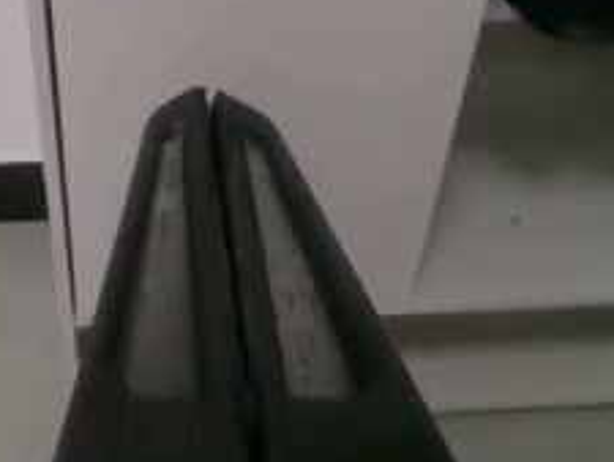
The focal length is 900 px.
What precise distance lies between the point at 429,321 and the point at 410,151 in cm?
32.9

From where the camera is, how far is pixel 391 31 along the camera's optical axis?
55.9 cm

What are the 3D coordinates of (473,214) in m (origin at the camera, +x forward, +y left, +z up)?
(0.845, -0.143, 0.016)

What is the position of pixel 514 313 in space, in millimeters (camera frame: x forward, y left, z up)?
(942, -197, -78)

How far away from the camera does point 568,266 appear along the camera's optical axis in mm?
819

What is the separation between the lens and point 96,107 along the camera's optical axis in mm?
542

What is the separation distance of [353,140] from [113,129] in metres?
0.161

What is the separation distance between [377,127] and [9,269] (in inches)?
18.86

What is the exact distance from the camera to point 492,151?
909mm

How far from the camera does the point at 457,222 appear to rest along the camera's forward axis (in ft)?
2.746

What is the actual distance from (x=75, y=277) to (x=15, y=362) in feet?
0.825

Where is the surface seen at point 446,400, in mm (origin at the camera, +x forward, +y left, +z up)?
(873, -121, -153)

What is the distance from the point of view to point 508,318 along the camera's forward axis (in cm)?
93.9

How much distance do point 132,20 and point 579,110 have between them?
0.583 meters

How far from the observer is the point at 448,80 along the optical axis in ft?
1.943

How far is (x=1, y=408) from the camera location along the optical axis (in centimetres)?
80.5

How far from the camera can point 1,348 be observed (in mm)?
847
